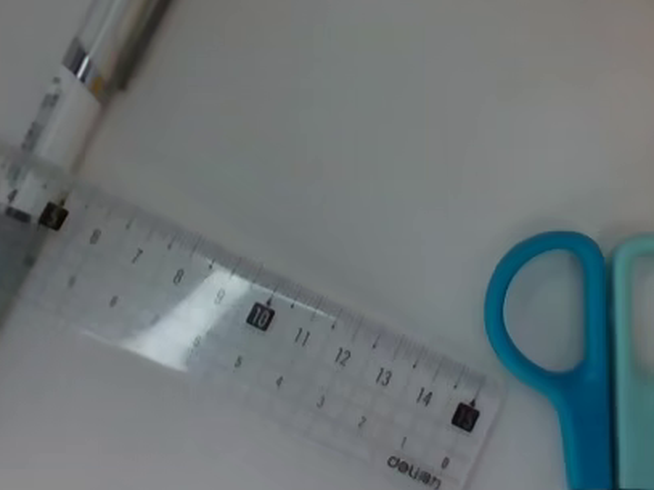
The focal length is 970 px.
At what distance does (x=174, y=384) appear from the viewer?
0.214 meters

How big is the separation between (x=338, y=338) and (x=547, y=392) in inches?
1.80

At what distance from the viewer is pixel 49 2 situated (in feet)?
0.762

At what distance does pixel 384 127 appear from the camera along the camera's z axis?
217 mm

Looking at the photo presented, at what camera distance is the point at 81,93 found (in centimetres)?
22.0

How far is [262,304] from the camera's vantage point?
8.40 inches

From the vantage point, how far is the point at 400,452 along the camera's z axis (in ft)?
0.679

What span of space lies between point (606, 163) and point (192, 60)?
0.319 feet

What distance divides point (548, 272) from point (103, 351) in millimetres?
98

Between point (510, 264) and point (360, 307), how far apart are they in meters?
0.034

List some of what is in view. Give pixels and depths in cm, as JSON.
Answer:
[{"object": "scissors", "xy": [611, 373], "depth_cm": 20.3}]

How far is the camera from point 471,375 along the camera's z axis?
208 millimetres

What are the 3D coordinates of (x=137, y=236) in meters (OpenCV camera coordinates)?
(-0.041, -0.002, 0.217)

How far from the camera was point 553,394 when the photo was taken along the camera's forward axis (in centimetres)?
20.2

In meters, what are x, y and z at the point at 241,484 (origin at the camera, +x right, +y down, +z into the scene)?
(-0.018, 0.050, 0.210)
